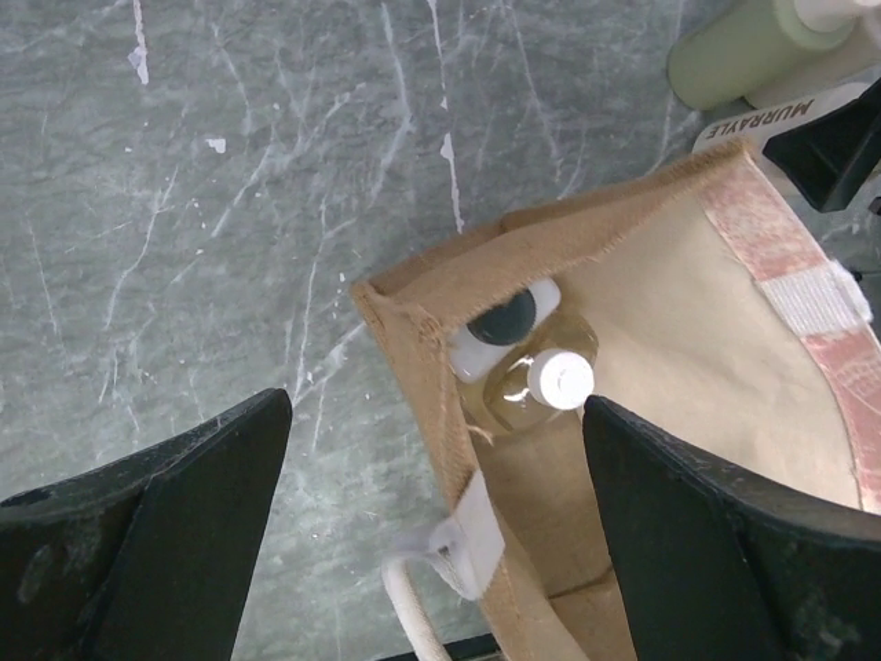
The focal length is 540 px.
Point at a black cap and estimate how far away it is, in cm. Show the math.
Pixel: (505, 324)
Endpoints: (479, 339), (536, 307)
Size in pixels = √((536 − 479)² + (339 − 307)²) = 65 px
True size ≈ 3.4 cm
Distance from the camera = focal length × true size ÷ size in pixels = 540 × 3.4 ÷ 65 = 28.2 cm
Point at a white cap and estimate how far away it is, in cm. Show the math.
Pixel: (560, 375)
Endpoints: (527, 380), (593, 380)
Size in pixels = 593 − 527 = 66 px
True size ≈ 3.4 cm
Distance from the camera = focal length × true size ÷ size in pixels = 540 × 3.4 ÷ 66 = 27.8 cm
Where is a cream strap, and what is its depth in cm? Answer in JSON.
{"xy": [463, 547], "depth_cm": 19.9}
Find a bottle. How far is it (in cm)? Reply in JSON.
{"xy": [760, 40], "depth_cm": 38.5}
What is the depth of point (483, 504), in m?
0.218
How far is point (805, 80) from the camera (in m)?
0.438
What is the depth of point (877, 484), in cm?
27.7
